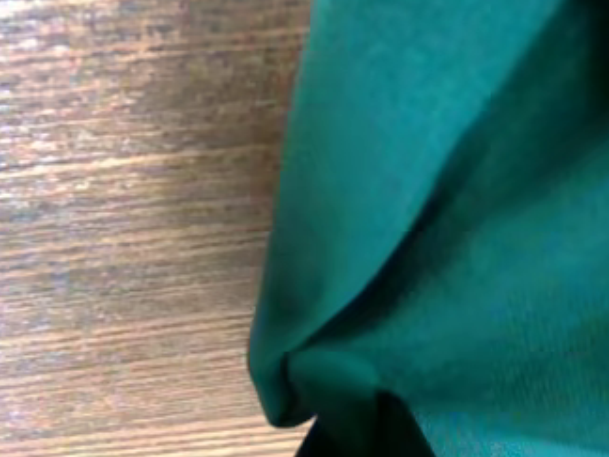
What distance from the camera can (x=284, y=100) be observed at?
0.066 meters

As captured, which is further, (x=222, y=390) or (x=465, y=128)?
(x=222, y=390)

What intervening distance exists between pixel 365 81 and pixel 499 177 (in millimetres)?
22

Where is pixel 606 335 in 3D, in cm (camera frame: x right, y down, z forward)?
(5.0, 1.8, 9.6)

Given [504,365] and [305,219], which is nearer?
[305,219]

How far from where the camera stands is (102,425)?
128mm

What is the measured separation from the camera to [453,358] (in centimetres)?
9.7

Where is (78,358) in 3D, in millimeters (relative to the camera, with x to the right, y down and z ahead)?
(-37, 21, 106)

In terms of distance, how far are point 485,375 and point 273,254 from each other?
4.5cm

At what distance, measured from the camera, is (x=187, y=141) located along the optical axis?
0.070 m

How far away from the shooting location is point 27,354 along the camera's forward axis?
10.4cm

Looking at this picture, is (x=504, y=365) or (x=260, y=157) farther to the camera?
(x=504, y=365)

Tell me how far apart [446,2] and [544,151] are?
2.3 cm

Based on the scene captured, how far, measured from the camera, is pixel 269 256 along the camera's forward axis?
0.271 feet

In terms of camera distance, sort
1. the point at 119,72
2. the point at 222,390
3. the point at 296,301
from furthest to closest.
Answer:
the point at 222,390
the point at 296,301
the point at 119,72

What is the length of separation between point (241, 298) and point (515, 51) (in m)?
0.056

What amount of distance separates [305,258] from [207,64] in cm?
2.9

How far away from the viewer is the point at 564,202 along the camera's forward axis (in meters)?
0.074

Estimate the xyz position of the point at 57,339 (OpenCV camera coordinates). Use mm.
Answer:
(-38, 17, 101)

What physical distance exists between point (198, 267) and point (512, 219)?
4.4cm

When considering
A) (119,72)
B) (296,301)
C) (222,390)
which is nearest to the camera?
(119,72)

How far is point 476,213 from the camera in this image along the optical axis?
0.076 meters

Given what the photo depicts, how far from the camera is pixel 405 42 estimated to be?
0.192 feet
